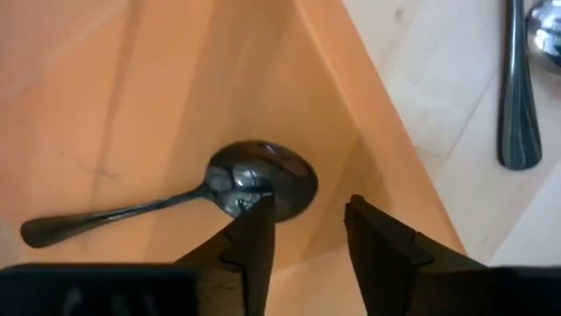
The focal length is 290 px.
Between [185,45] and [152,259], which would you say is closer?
[185,45]

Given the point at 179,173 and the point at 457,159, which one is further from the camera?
the point at 179,173

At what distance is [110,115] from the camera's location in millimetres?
159

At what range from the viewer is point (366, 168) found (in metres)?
0.142

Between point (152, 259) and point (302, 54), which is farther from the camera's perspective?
point (152, 259)

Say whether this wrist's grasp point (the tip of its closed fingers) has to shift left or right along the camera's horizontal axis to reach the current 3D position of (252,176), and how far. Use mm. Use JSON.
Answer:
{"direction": "left", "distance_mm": 26}

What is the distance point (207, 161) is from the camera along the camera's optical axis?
0.510ft

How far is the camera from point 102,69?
15.4 cm

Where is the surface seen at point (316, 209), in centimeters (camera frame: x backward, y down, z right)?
(-15.1, 2.6, 1.7)

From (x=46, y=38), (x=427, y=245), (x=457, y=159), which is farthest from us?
(x=46, y=38)

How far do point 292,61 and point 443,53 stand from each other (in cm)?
6.8

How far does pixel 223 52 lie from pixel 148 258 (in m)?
0.132

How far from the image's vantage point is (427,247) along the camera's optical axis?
66 mm

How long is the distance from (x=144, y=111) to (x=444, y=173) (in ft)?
0.522

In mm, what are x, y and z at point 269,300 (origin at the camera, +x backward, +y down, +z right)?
(-169, 84, -9)

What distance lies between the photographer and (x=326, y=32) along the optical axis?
13.1 centimetres

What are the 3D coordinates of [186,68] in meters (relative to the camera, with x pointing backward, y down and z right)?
(-0.146, -0.047, -0.050)

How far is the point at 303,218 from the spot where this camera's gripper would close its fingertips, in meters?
0.046

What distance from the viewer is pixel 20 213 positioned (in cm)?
18.4

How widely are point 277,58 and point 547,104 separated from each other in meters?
0.122

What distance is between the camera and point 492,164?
0.132m

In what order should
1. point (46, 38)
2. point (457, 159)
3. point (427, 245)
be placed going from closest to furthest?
point (427, 245)
point (457, 159)
point (46, 38)

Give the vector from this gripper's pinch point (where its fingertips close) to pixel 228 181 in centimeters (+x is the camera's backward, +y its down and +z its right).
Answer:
(-3.0, -0.8, -3.8)

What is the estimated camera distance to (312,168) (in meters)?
0.146

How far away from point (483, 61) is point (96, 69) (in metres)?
0.193

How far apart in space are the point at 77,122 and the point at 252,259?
0.511 feet

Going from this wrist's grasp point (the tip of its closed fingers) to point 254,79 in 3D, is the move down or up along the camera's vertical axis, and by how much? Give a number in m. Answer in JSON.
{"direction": "up", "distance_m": 0.058}
